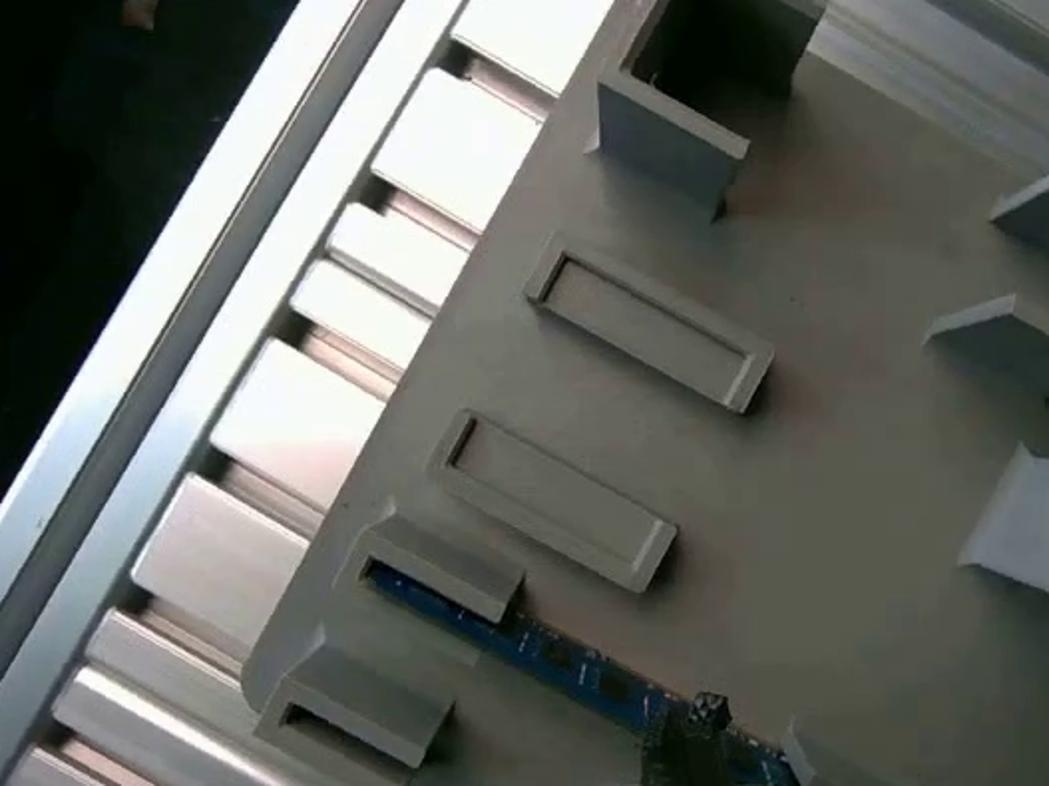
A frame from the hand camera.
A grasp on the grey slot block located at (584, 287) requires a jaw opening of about 1.8cm.
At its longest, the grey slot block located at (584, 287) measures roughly 5.6cm.
